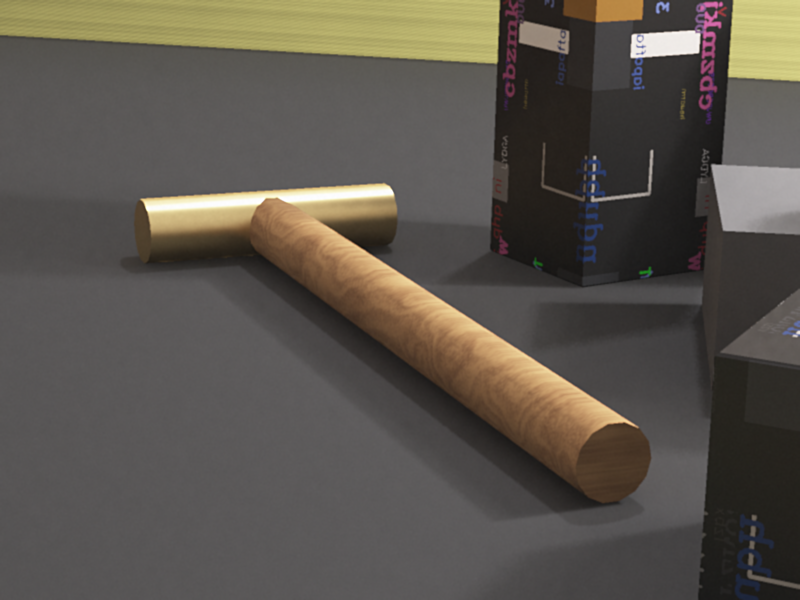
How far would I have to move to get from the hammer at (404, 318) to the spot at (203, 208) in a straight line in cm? I'd say 16.9 cm.
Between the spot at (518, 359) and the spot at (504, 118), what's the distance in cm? My estimate is 23.7 cm.
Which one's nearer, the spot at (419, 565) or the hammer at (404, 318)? It's the spot at (419, 565).
